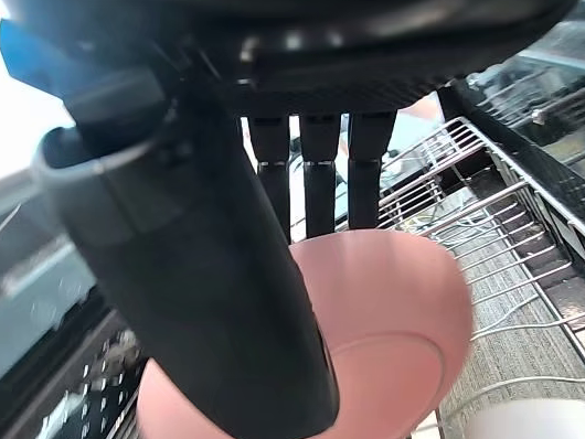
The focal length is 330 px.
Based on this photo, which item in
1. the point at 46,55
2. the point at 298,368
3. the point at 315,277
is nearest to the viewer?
the point at 46,55

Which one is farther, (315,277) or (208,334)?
(315,277)

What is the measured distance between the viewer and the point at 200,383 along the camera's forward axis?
6.8cm

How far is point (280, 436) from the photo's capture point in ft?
0.263

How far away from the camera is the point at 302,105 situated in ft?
0.241

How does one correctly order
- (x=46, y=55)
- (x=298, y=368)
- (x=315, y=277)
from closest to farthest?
(x=46, y=55)
(x=298, y=368)
(x=315, y=277)

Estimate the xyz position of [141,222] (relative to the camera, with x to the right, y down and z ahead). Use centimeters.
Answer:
(-2.3, 0.0, 5.2)

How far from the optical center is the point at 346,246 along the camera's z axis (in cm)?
10.2

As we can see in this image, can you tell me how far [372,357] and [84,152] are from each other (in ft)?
0.334

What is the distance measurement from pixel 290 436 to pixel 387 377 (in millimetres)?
50

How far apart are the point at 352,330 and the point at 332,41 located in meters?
0.083

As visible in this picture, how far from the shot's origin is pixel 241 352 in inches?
2.58

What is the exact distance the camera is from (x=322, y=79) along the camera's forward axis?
2.36 inches

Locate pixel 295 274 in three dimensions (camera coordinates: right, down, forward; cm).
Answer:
(0.0, 1.2, 7.3)

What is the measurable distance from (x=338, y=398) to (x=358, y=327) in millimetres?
21

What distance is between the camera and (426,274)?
4.26 inches

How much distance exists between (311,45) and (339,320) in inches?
3.09

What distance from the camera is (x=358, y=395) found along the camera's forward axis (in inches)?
4.69

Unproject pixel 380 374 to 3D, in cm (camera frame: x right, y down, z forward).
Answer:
(3.0, 5.4, 11.7)

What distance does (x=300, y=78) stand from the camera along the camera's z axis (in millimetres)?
59

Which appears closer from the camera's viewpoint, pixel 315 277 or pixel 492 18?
pixel 492 18

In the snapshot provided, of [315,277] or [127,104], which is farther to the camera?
[315,277]

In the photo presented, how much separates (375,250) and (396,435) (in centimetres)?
7.8
